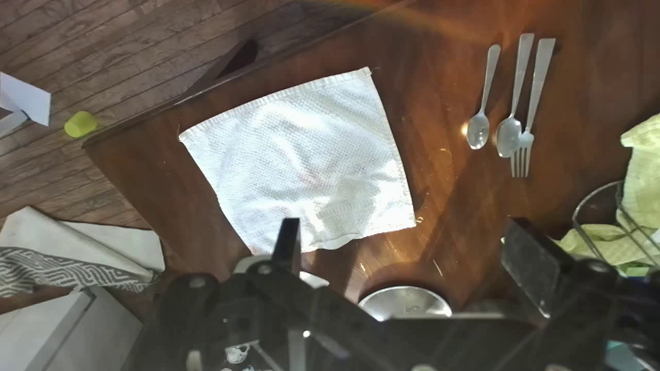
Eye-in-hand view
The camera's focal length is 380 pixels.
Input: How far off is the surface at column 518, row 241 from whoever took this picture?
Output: 5.8 inches
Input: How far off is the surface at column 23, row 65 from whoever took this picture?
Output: 53.0 inches
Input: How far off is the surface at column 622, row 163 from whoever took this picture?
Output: 21.0 inches
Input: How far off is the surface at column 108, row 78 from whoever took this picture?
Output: 53.3 inches
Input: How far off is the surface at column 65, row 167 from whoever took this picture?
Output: 62.9 inches
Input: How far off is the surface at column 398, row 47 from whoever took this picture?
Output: 18.3 inches
